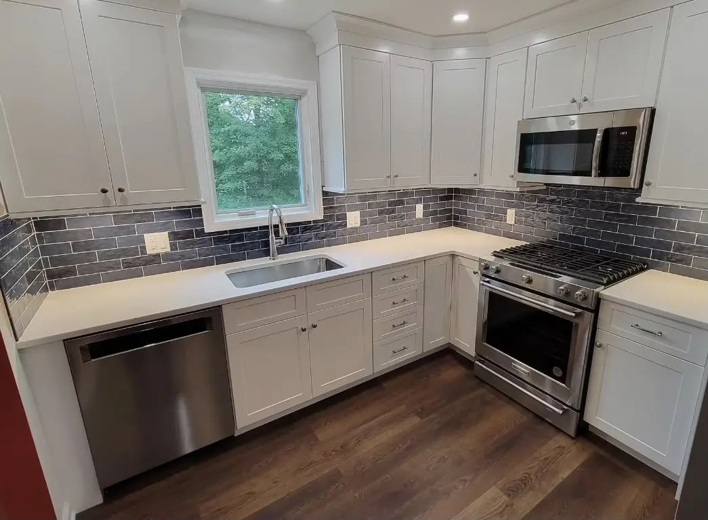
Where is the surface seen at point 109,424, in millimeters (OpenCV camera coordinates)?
(-1155, 774, 1684)

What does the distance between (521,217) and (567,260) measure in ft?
2.32

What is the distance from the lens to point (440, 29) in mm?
2459

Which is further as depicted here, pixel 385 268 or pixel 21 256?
pixel 385 268

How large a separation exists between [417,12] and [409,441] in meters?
2.56

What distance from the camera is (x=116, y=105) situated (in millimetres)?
1684

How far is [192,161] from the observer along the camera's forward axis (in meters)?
1.90

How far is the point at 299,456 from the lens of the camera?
201 cm

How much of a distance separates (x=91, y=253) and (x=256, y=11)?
1.68m

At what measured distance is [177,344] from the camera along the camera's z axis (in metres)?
1.77

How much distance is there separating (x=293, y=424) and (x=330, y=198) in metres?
1.60

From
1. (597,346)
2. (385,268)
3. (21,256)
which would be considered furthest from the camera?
(385,268)

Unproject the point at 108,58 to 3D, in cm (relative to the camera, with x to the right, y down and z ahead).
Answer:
(-112, -92, 163)

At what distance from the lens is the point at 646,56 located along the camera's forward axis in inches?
71.2

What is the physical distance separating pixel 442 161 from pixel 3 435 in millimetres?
2837

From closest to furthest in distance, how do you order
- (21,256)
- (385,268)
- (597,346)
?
(21,256) → (597,346) → (385,268)

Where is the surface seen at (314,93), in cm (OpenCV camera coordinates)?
(-28, -117, 251)

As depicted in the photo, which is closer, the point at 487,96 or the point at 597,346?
the point at 597,346

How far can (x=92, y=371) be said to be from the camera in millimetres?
1606

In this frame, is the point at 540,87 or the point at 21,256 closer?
the point at 21,256

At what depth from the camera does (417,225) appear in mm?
3246

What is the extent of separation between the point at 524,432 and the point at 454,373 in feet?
2.16

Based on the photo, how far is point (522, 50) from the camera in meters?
2.35
